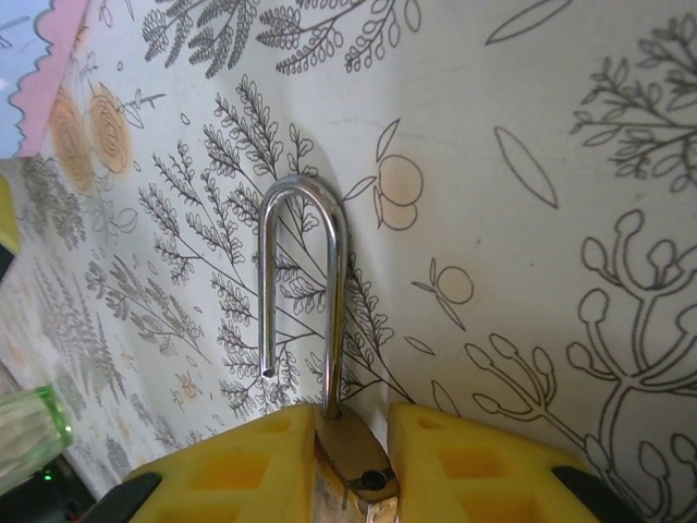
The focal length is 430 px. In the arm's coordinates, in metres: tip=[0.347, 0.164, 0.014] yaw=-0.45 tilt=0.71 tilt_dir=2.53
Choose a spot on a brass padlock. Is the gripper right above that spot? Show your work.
Brass padlock: pixel (351, 451)
Going straight down, the gripper lands at: (357, 423)
Offset right in the picture ≈ 0.003 m
Offset up in the picture ≈ -0.002 m
Picture right, in the arm's axes = (cos(yaw), sin(yaw)) = (cos(-0.45), sin(-0.45)) = (0.900, -0.435)
Picture up, in the arm's axes = (-sin(yaw), cos(yaw)) = (0.435, 0.900)
Move = offset right × picture right + offset up × picture up = 0.003 × (0.900, -0.435) + (-0.002) × (0.435, 0.900) = (0.002, -0.003) m
Goal = tip + move = (0.347, 0.164) + (0.002, -0.003) = (0.349, 0.161) m
Distance to move = √(0.002² + (-0.003)²) = 0.004 m
Lined up (within 0.02 m)? 0.004 < 0.02, so yes
